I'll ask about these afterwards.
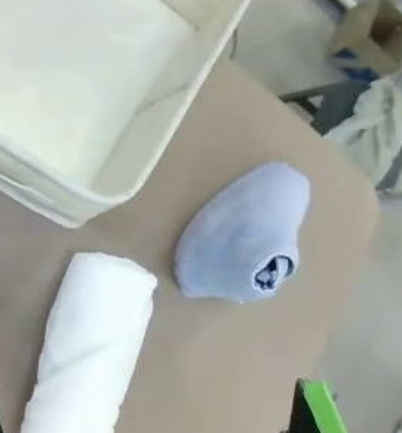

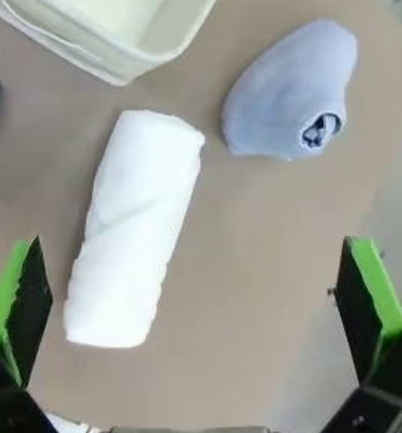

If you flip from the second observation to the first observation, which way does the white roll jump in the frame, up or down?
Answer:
down
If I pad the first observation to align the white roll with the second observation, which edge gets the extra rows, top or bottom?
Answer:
bottom
